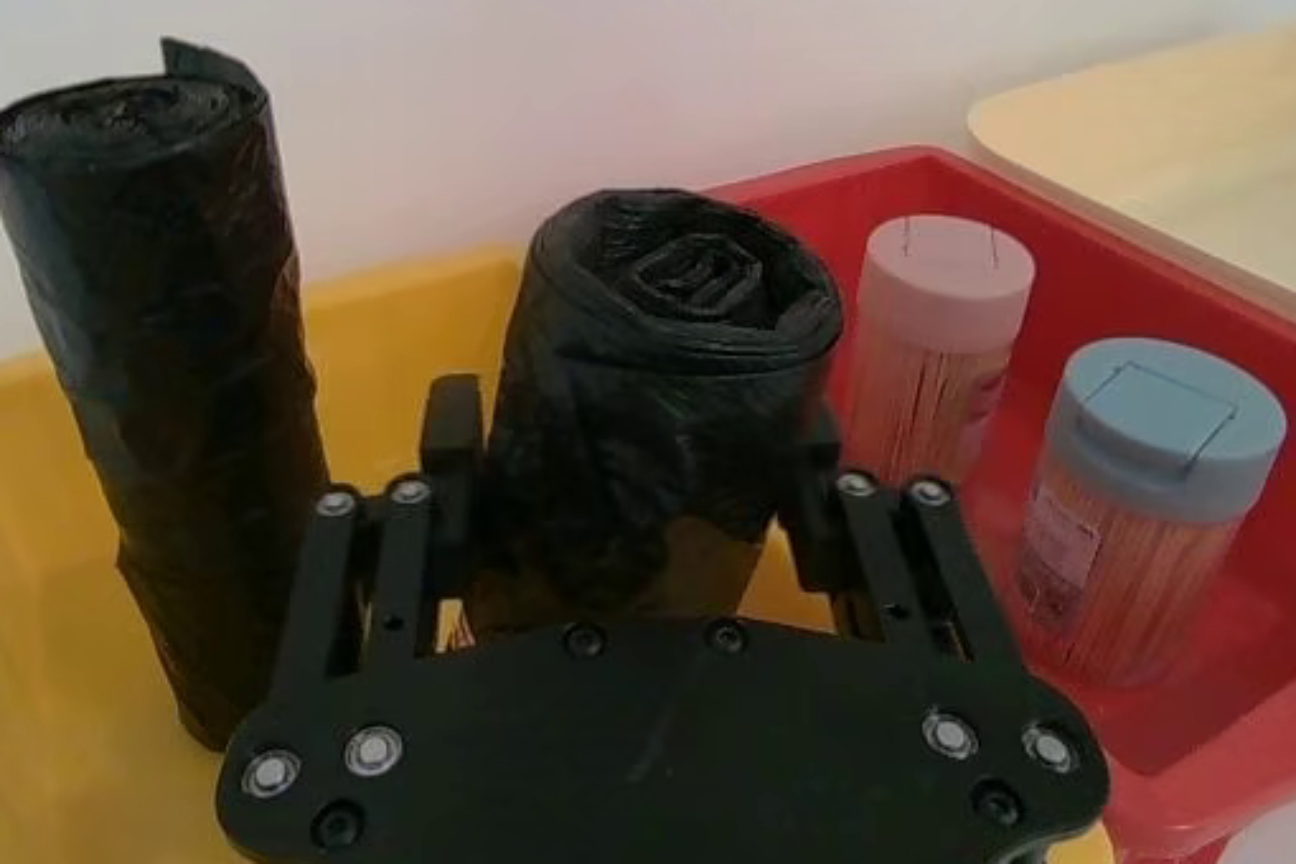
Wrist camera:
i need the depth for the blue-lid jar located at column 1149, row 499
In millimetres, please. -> 233 mm.
